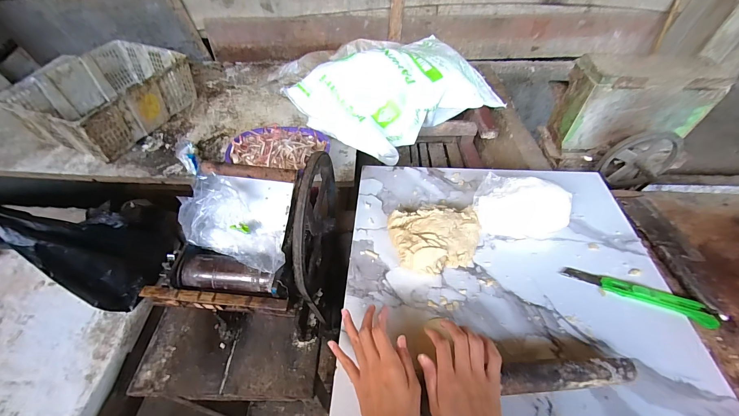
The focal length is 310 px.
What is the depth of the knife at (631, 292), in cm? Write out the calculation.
Edges: (563, 267), (720, 325)
Real size across the view ≈ 25.2 cm
Size in pixels = √((720 - 563)² + (325 - 267)²) = 167 px
Distance from the camera = focal length × real size / size in pixels = 310 × 25.2 / 167 = 46.8 cm
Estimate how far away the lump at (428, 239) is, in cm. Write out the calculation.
Edges: (387, 230), (480, 230)
Real size across the view ≈ 15.4 cm
Size in pixels = 480 - 387 = 93 px
Distance from the camera = focal length × real size / size in pixels = 310 × 15.4 / 93 = 51.3 cm
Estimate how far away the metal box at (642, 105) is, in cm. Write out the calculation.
Edges: (565, 91), (728, 91)
Real size across the view ≈ 47.6 cm
Size in pixels = 728 - 565 = 163 px
Distance from the camera = focal length × real size / size in pixels = 310 × 47.6 / 163 = 90.5 cm
